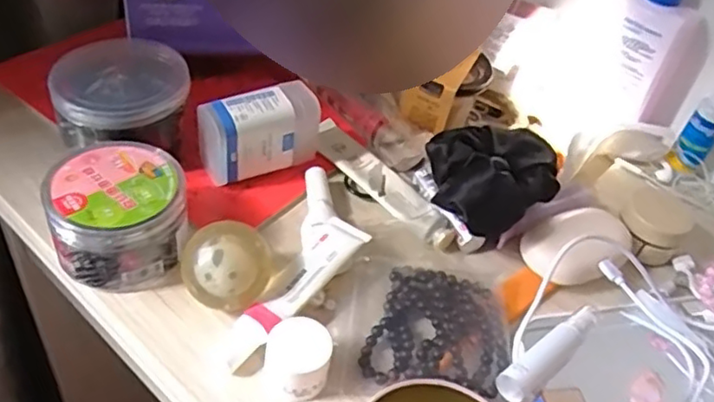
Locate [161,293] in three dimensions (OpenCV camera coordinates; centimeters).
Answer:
(-12.7, 6.0, 40.7)

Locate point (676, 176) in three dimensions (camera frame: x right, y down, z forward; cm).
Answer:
(29.1, -2.2, 57.1)

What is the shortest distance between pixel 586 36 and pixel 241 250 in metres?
0.396

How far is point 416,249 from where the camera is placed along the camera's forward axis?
0.437m

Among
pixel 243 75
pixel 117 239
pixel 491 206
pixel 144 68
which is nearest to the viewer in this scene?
pixel 117 239

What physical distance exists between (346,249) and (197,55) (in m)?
0.237

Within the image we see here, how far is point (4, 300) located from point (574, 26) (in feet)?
2.137

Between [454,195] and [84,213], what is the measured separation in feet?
0.770

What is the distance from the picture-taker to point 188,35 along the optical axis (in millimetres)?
530

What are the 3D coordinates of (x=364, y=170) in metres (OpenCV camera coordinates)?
(0.006, -0.025, 0.503)

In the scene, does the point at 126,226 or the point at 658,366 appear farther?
the point at 658,366

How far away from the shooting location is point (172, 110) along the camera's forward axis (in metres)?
0.452

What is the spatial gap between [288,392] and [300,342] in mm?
30

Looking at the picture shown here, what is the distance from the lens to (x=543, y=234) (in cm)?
45.9

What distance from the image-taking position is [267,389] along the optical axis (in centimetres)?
37.0

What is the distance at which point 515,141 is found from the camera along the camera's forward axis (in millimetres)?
479

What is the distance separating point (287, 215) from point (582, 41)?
13.02 inches

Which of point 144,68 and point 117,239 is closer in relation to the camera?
point 117,239

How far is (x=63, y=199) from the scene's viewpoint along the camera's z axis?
37.3cm

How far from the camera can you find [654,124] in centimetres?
58.6

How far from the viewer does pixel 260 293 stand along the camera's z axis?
392 mm

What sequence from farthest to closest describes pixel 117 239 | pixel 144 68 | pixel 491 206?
pixel 144 68 > pixel 491 206 > pixel 117 239
